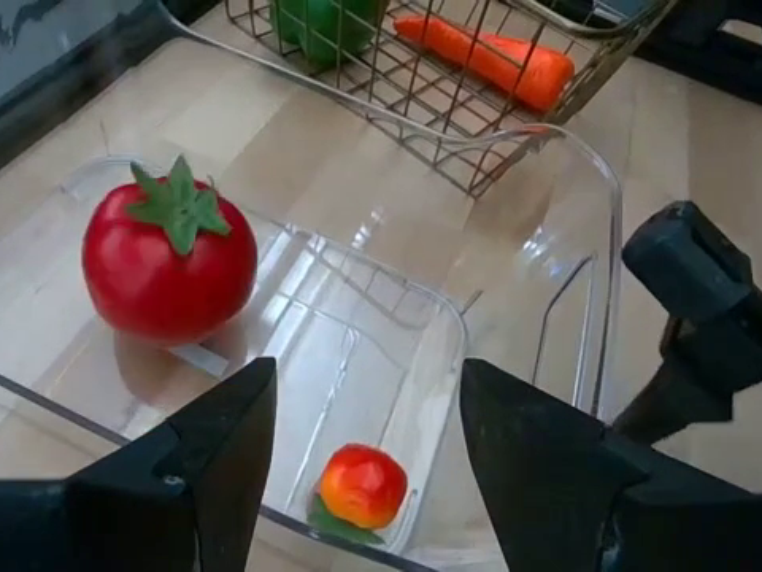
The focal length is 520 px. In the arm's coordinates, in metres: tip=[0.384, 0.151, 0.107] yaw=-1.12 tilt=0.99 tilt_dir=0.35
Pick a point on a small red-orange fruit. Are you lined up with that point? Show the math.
Small red-orange fruit: pixel (359, 486)
Going straight down, the gripper lands at: (306, 513)
Offset right in the picture ~ 0.016 m
Offset up in the picture ~ 0.003 m
Picture right, in the arm's axes = (cos(yaw), sin(yaw)) = (cos(-1.12), sin(-1.12)) = (0.436, -0.900)
Picture up, in the arm's axes = (-sin(yaw), cos(yaw)) = (0.900, 0.436)
Move = offset right * picture right + offset up * picture up = 0.016 * (0.436, -0.900) + 0.003 * (0.900, 0.436) = (0.010, -0.013) m
New position = tip + move = (0.384, 0.151) + (0.010, -0.013) = (0.394, 0.138) m
Distance to move = sqrt(0.010**2 + (-0.013)**2) = 0.016 m
Lined up (within 0.02 m)? 0.016 < 0.02, so yes
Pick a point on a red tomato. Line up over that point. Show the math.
Red tomato: pixel (169, 253)
Going straight down, the gripper lands at: (306, 513)
Offset right in the picture ~ -0.059 m
Offset up in the picture ~ 0.071 m
Picture right, in the arm's axes = (cos(yaw), sin(yaw)) = (cos(-1.12), sin(-1.12)) = (0.436, -0.900)
Picture up, in the arm's axes = (-sin(yaw), cos(yaw)) = (0.900, 0.436)
Move = offset right * picture right + offset up * picture up = -0.059 * (0.436, -0.900) + 0.071 * (0.900, 0.436) = (0.038, 0.084) m
New position = tip + move = (0.384, 0.151) + (0.038, 0.084) = (0.422, 0.235) m
Distance to move = sqrt(0.038**2 + 0.084**2) = 0.092 m
Lined up to begin with (within 0.02 m)? 0.092 >= 0.02, so no
